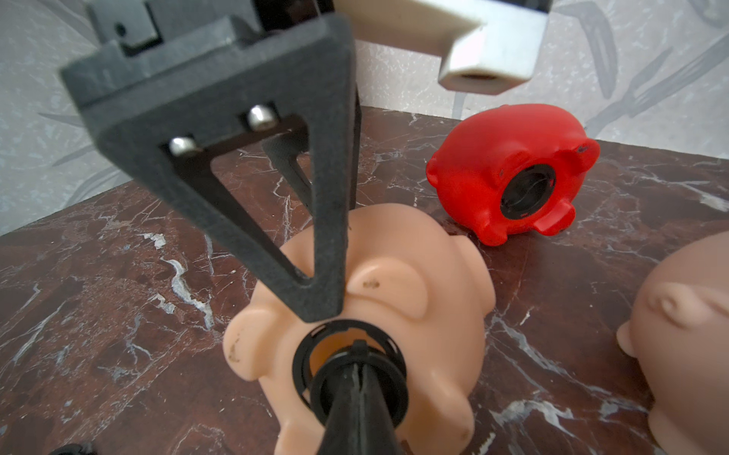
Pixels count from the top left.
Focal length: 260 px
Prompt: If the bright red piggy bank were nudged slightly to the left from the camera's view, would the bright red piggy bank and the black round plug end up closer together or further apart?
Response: closer together

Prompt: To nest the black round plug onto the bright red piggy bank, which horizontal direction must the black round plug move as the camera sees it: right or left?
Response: right

